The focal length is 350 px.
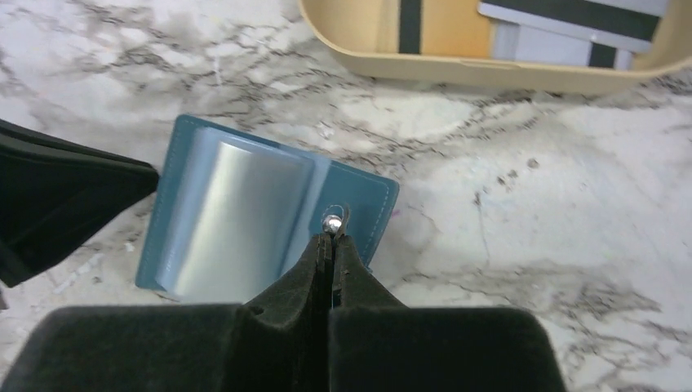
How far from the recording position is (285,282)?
0.09 metres

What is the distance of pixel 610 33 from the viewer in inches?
6.92

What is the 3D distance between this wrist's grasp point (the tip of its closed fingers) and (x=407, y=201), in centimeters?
7.5

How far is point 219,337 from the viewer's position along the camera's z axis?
3.2 centimetres

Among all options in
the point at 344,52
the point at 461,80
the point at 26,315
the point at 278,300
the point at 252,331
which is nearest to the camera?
the point at 252,331

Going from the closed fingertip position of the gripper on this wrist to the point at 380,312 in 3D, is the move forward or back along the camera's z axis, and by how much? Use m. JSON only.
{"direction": "back", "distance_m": 0.116}

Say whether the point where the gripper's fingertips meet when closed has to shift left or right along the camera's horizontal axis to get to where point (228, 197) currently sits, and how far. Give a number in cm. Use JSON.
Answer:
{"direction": "left", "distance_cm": 5.8}

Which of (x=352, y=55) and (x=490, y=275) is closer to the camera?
(x=352, y=55)

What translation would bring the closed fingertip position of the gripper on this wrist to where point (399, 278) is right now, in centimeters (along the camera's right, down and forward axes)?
(3.6, 2.9, 6.4)

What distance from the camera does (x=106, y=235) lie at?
0.25 meters

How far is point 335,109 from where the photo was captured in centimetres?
21.5

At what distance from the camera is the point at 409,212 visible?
21.0cm

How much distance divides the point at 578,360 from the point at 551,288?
0.04m

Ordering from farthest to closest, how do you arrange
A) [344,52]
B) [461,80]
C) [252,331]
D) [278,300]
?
[461,80] → [344,52] → [278,300] → [252,331]

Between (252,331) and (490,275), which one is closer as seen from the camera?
(252,331)

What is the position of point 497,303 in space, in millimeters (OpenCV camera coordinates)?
(86, 61, 203)

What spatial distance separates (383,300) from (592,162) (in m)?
0.17

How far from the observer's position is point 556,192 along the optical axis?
0.20 meters

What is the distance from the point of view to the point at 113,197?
0.20 metres

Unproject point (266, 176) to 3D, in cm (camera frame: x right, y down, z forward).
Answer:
(-4.3, -1.1, 18.9)

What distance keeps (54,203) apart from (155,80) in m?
0.10

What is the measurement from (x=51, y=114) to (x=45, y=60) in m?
0.04

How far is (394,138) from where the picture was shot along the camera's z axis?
0.21 m

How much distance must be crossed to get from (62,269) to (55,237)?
0.10 meters

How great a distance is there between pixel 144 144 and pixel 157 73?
48mm

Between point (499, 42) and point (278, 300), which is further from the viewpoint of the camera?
point (499, 42)

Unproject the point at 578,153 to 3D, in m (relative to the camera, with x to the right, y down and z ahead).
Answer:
(0.126, -0.024, 0.192)
